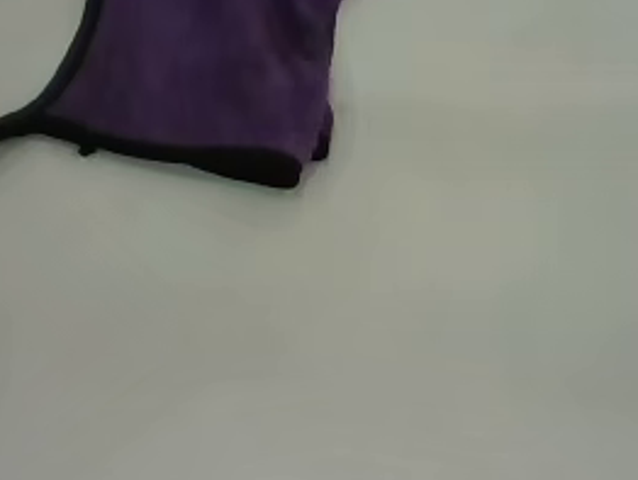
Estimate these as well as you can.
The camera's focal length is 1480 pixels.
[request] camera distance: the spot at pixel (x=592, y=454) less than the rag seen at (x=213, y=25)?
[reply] Yes.
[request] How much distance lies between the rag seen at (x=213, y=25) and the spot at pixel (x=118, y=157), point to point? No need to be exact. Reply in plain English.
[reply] roughly 63 mm
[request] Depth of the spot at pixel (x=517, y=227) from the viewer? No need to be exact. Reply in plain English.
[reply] Depth: 528 mm.
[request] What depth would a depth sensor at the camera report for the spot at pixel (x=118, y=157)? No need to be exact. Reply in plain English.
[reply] That's 549 mm.
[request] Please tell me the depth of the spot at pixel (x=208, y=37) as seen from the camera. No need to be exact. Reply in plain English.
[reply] About 561 mm.
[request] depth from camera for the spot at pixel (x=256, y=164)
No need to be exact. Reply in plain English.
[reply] Roughly 538 mm from the viewpoint.
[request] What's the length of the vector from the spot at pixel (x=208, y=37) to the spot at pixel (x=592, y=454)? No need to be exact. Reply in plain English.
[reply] I'd say 211 mm.
